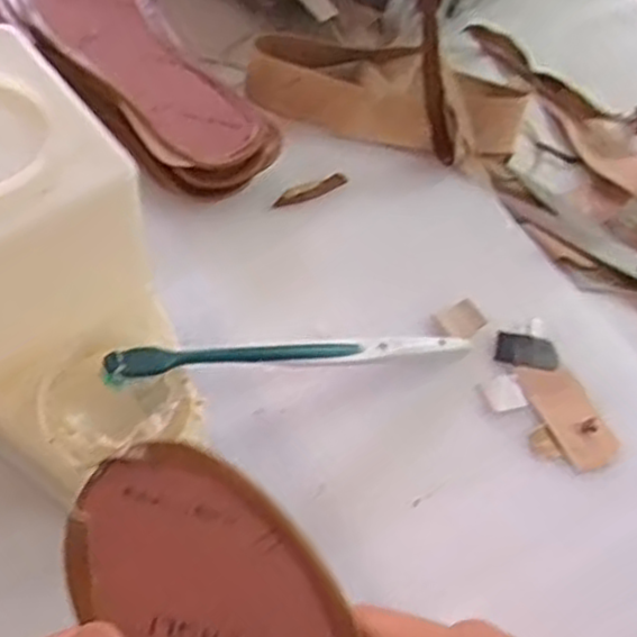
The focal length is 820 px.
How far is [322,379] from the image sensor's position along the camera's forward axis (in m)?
0.417

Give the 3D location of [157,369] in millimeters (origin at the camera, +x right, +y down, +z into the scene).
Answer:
(-71, 22, 352)

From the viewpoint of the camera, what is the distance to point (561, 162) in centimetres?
53.7

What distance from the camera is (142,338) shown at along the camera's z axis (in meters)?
0.362

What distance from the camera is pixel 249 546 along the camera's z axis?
24.3 centimetres

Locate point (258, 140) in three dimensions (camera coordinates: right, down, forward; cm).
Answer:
(-3.5, -9.3, 45.7)

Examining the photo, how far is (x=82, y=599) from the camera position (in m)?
0.223

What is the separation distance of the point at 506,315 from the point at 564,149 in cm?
14.1

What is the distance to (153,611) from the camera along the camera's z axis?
230mm

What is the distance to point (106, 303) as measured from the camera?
345mm

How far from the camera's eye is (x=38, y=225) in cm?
31.6

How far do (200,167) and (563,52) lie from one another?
314 mm

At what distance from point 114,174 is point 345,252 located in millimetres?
166

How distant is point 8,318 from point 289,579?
15.9 cm

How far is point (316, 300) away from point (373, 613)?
0.216 metres

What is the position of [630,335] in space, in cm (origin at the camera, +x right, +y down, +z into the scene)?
(16.0, 1.2, 46.5)

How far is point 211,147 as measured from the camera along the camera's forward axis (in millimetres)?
450

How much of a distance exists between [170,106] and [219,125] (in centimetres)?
3.3
